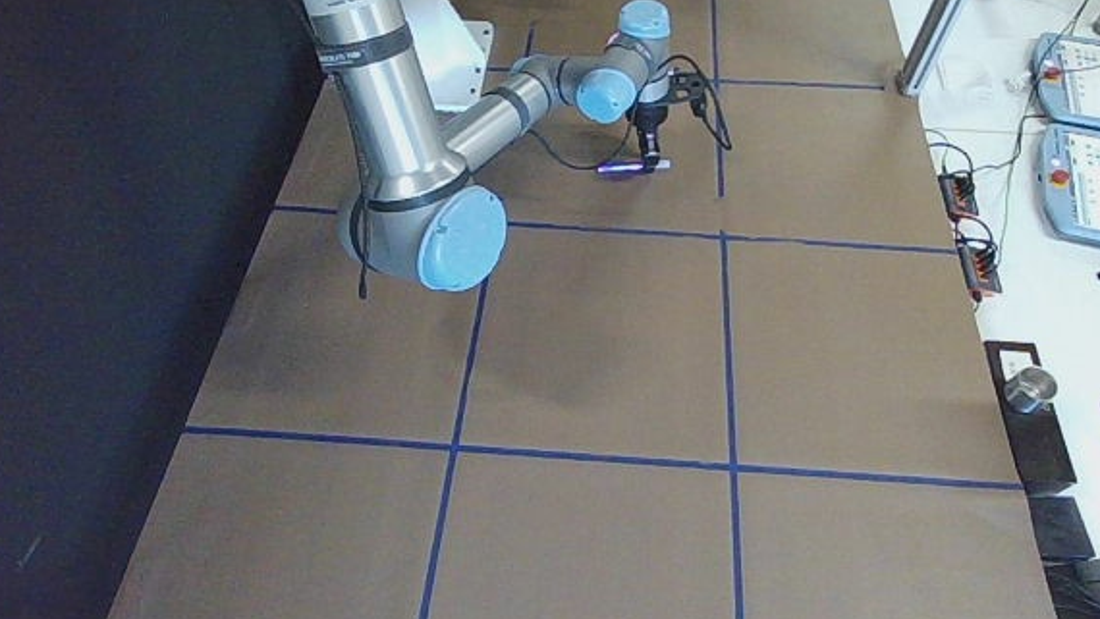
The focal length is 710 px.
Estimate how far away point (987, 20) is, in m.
1.748
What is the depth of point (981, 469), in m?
1.005
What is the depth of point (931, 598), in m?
0.910
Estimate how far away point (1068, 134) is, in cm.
148.7
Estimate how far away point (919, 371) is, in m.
1.090
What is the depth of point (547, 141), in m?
1.355
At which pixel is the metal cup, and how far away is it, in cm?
(1031, 388), 109.1 cm
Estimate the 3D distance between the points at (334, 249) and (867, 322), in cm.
89.4
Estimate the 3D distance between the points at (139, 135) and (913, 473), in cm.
119.5
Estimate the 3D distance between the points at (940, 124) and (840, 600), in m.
1.056
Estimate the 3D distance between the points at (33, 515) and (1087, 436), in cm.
150.9
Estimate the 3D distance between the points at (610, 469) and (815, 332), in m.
0.394
